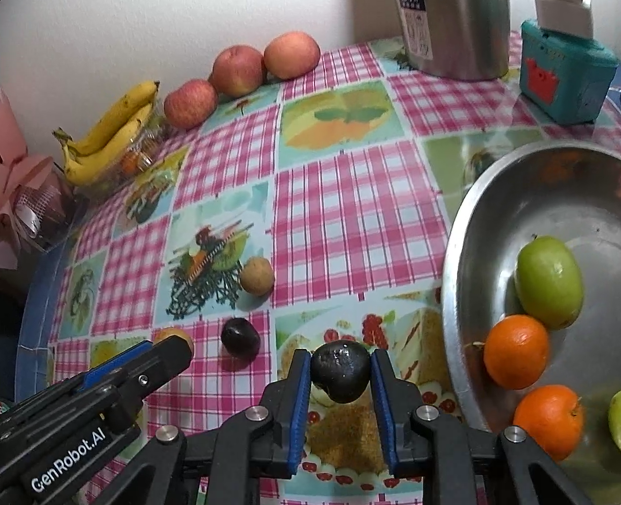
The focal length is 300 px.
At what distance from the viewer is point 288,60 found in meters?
0.309

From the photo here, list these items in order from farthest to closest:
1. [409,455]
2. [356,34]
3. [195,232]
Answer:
[356,34] > [195,232] > [409,455]

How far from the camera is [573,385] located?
98 millimetres

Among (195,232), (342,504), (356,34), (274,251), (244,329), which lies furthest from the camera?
(356,34)

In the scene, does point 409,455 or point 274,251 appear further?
point 274,251

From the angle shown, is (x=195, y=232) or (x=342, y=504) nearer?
(x=342, y=504)

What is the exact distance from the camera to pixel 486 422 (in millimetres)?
89

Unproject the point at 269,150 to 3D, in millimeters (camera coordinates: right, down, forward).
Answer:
(-40, -97, 267)

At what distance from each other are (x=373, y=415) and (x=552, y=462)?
10.5cm

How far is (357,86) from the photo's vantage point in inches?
10.96

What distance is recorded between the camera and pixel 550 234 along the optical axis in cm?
14.1

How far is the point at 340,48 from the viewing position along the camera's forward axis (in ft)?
1.151

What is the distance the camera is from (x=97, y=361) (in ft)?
0.768

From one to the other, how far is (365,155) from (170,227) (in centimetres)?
19.6

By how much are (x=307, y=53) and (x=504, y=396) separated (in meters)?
0.389

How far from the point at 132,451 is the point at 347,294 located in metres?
0.223

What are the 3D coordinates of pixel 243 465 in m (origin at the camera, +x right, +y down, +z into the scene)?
(-0.017, 0.049, 0.054)

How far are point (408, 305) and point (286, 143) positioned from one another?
0.614 feet

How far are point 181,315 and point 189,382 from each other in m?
0.055

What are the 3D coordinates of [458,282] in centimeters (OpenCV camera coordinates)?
(6.8, 1.3, 12.3)

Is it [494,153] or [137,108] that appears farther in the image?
[137,108]

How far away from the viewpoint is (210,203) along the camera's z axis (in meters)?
0.264

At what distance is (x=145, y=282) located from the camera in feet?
0.825
